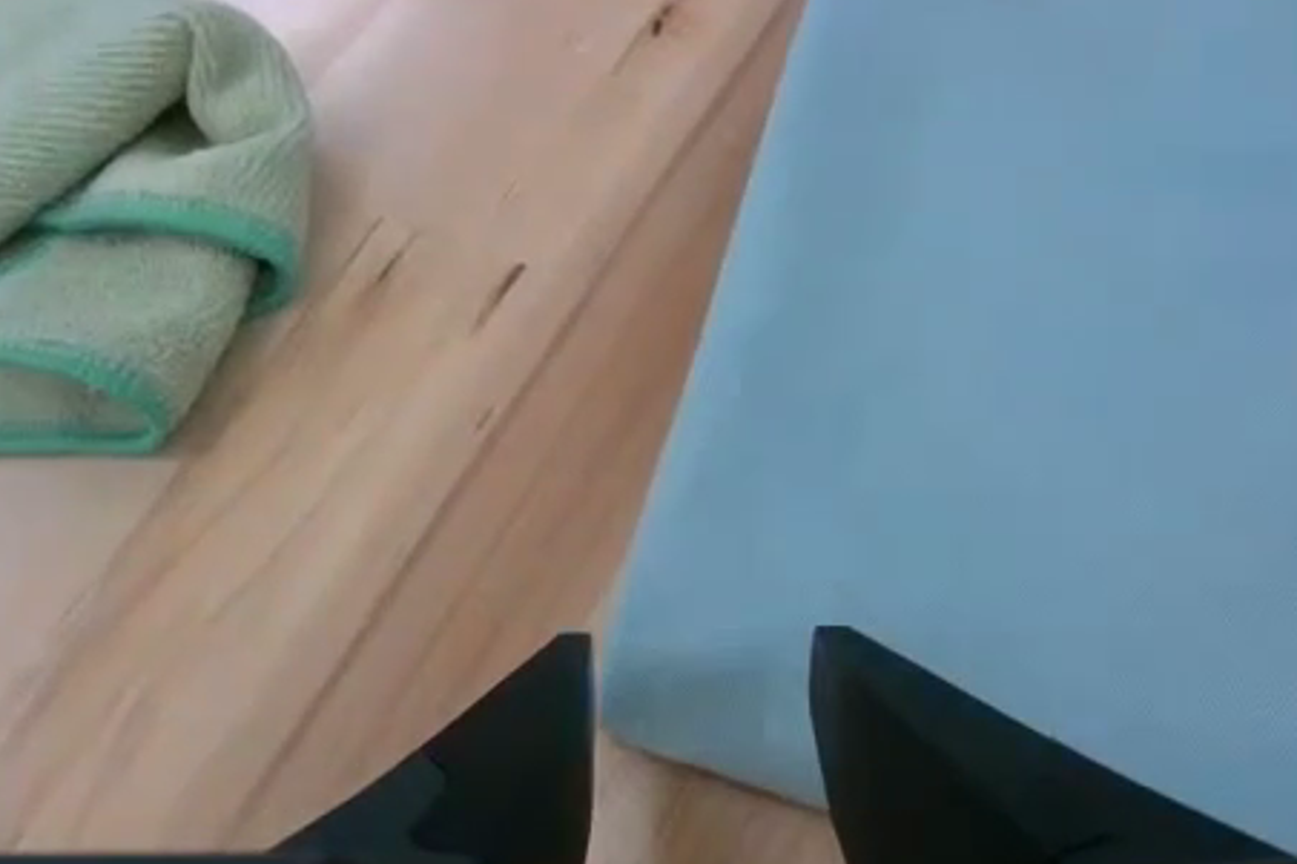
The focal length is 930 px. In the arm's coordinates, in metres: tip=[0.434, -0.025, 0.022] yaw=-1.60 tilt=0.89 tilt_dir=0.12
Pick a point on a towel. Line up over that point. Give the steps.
Towel: at (1, 182)
Going straight down, the gripper lands at: (713, 724)
Offset right in the image ~ -0.135 m
Offset up in the image ~ 0.112 m
Image right, in the arm's axes = (cos(yaw), sin(yaw)) = (cos(-1.60), sin(-1.60)) = (-0.029, -1.000)
Image up, in the arm's axes = (-sin(yaw), cos(yaw)) = (1.000, -0.029)
Move = offset right * image right + offset up * image up = -0.135 * (-0.029, -1.000) + 0.112 * (1.000, -0.029) = (0.116, 0.132) m
New position = tip + move = (0.434, -0.025) + (0.116, 0.132) = (0.550, 0.107) m
Distance to move = sqrt(0.116**2 + 0.132**2) = 0.176 m
Already lined up (within 0.02 m)? 0.176 >= 0.02, so no
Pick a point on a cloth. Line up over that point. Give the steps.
Cloth: at (1097, 443)
Going straight down, the gripper lands at: (713, 724)
Offset right in the image ~ 0.057 m
Offset up in the image ~ 0.036 m
Image right, in the arm's axes = (cos(yaw), sin(yaw)) = (cos(-1.60), sin(-1.60)) = (-0.029, -1.000)
Image up, in the arm's axes = (-sin(yaw), cos(yaw)) = (1.000, -0.029)
Move = offset right * image right + offset up * image up = 0.057 * (-0.029, -1.000) + 0.036 * (1.000, -0.029) = (0.034, -0.058) m
New position = tip + move = (0.434, -0.025) + (0.034, -0.058) = (0.468, -0.083) m
Distance to move = sqrt(0.034**2 + (-0.058)**2) = 0.067 m
Already lined up (within 0.02 m)? 0.067 >= 0.02, so no
